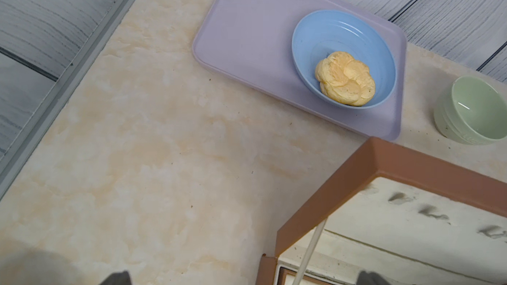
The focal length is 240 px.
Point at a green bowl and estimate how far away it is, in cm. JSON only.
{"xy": [483, 106], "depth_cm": 42.3}
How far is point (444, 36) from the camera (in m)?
0.49
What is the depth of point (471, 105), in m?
0.43
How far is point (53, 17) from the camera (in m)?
0.34
